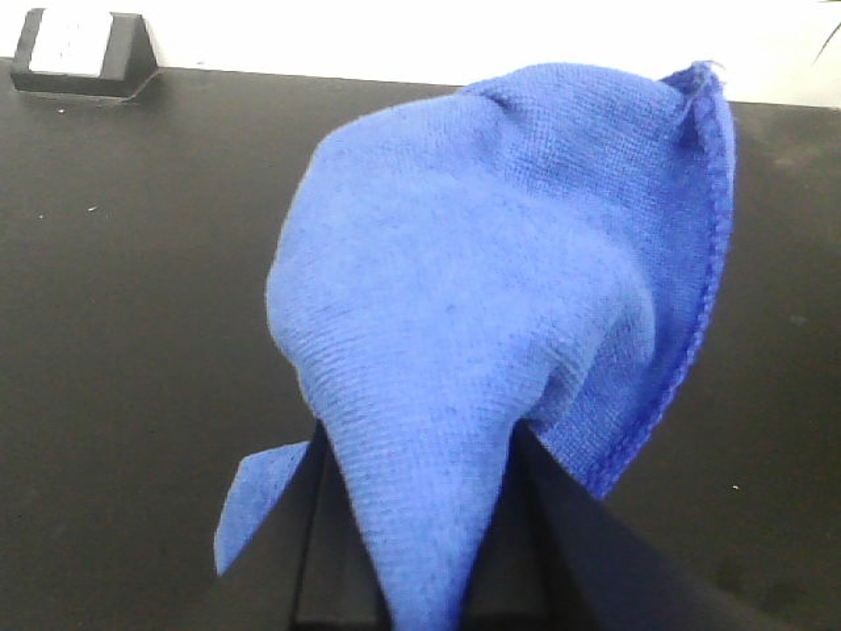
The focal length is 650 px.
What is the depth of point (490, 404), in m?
0.095
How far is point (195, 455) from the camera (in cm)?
41.9
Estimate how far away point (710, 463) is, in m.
0.422
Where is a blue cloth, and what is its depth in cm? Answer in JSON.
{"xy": [501, 250], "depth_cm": 11.0}
